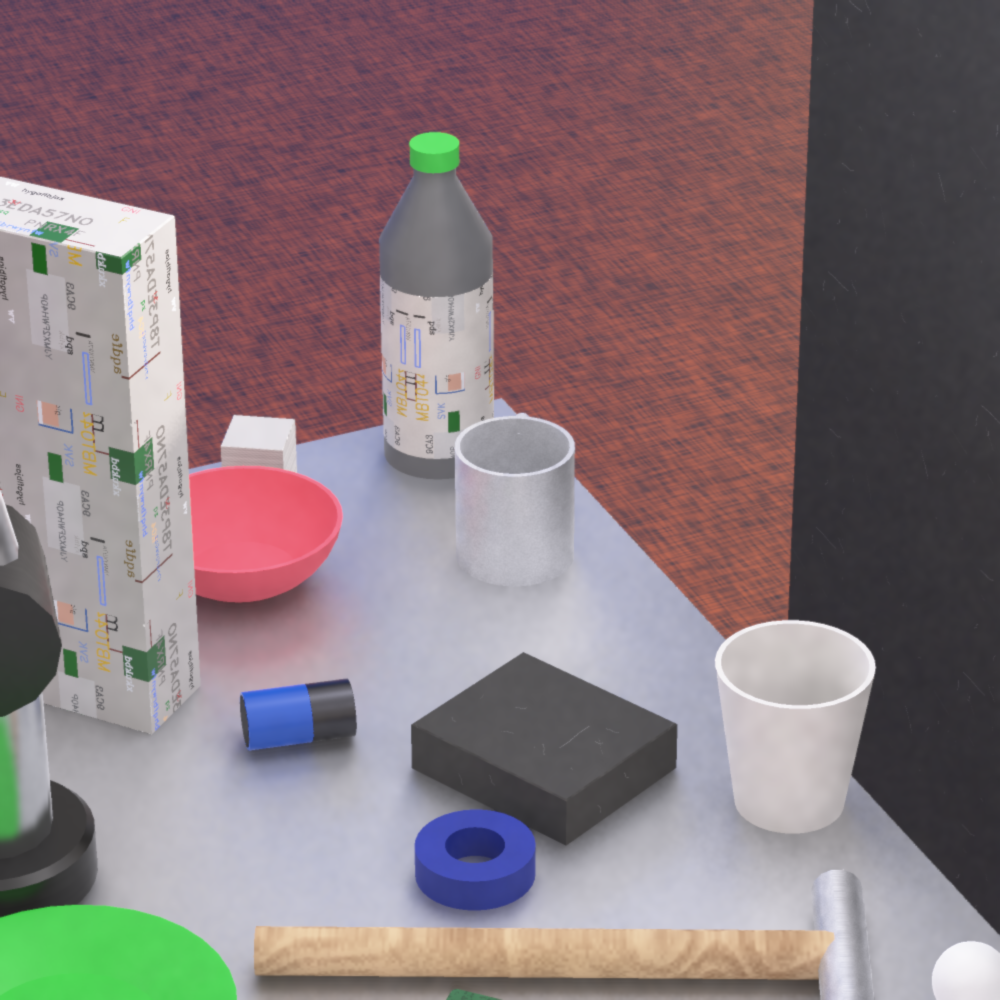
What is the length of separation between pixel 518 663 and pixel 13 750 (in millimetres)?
325

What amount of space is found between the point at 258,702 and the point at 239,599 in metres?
0.138

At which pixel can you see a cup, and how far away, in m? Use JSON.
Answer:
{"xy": [792, 720], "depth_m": 1.963}

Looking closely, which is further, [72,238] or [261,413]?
[261,413]

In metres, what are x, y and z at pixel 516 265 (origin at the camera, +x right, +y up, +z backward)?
(0.017, 0.246, -3.902)

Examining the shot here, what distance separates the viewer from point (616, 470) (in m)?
3.539

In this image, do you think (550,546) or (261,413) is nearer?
(550,546)

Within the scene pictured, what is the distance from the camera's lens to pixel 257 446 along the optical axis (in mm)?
2298

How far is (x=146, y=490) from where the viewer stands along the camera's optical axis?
6.647ft

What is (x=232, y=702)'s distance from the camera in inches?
83.72

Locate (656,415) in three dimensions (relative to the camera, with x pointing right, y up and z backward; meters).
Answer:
(0.152, 0.082, -3.629)

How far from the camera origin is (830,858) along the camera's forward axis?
199.6 centimetres

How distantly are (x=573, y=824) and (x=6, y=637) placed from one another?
33.8 cm

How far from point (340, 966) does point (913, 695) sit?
695 mm

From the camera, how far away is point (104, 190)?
4.059 meters

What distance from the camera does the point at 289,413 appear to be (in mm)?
3636

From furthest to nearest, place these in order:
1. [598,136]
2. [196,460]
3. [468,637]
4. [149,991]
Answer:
1. [598,136]
2. [196,460]
3. [468,637]
4. [149,991]

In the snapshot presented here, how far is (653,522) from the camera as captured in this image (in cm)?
345.8
